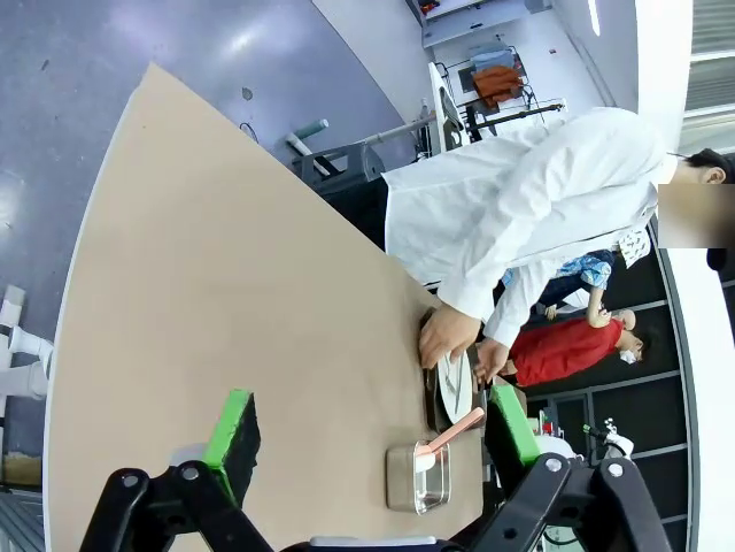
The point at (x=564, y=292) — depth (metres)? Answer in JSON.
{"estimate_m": 2.02}
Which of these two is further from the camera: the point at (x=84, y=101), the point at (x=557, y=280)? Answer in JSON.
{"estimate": "point at (x=557, y=280)"}
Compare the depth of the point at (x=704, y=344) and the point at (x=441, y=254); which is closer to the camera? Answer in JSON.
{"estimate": "point at (x=441, y=254)"}
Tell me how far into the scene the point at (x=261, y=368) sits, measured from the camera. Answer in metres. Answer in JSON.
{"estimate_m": 0.44}
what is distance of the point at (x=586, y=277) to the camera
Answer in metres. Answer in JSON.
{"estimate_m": 1.91}
